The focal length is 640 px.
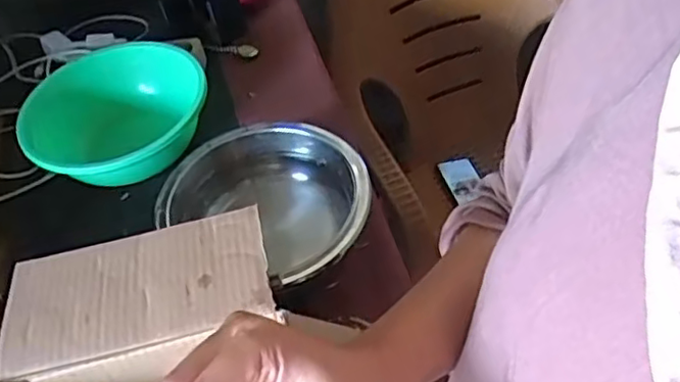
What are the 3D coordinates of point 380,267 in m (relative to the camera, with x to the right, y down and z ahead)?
(0.044, 0.083, 0.705)

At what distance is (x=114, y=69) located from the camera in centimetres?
88.5

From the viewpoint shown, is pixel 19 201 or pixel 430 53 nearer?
pixel 19 201

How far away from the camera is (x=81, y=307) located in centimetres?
54.6

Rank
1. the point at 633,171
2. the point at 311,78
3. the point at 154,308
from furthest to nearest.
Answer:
the point at 311,78 → the point at 154,308 → the point at 633,171

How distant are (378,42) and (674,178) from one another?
112.9 centimetres

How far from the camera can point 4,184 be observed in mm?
830

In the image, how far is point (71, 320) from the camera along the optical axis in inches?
21.36

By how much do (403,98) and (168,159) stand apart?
2.197ft

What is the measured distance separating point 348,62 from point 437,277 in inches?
38.30

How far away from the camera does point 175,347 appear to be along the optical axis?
1.714ft

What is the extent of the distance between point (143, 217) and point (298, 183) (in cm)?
20.5

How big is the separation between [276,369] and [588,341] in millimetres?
123

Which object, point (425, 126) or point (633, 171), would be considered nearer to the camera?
point (633, 171)

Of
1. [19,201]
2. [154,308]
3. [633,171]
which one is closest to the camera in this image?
[633,171]

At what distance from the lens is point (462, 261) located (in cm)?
37.9

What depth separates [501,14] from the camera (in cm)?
135.7

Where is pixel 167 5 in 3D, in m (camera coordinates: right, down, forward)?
(-0.269, -0.290, 1.007)

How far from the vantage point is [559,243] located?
26.2cm

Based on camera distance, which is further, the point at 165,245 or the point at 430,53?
the point at 430,53

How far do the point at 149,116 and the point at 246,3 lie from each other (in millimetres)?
259

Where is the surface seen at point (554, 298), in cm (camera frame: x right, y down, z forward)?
(8.6, 4.3, 25.9)

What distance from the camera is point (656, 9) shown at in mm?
249
